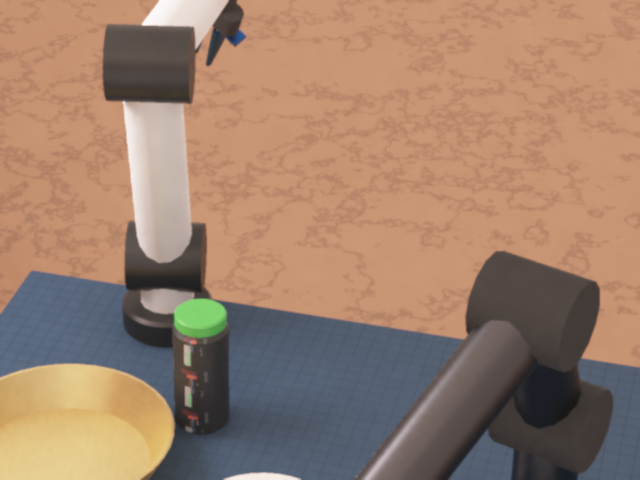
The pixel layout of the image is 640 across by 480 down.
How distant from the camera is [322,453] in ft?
6.853

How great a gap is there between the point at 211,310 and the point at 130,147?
19.6 cm

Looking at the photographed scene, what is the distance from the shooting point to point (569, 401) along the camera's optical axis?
1786mm

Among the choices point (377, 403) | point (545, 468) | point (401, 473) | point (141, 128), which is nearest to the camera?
point (401, 473)

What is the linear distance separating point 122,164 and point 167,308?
6.014ft

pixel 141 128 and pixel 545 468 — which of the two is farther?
pixel 141 128

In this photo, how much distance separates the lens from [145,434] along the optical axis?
2.098 metres

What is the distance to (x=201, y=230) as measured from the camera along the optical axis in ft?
7.273

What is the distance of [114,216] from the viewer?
3868mm

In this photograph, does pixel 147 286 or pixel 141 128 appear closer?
pixel 141 128

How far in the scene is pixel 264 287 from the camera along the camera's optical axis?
3.661 m

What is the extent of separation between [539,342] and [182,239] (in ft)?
2.051

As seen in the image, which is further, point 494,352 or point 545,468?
point 545,468

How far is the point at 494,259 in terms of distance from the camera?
170.9 cm

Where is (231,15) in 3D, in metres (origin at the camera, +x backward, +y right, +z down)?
(-2.492, -0.114, -0.290)

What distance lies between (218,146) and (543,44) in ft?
2.981

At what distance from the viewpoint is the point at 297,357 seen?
2.239 m

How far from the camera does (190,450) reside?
2.089 meters

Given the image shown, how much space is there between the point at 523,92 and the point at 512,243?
647 mm

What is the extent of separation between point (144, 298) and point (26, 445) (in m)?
0.254

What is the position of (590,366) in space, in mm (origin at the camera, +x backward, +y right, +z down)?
(-2235, 314, 147)

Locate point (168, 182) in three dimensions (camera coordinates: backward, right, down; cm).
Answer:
(-210.0, -16.5, -6.3)

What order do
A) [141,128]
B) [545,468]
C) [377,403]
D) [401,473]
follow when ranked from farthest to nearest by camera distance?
[377,403] → [141,128] → [545,468] → [401,473]
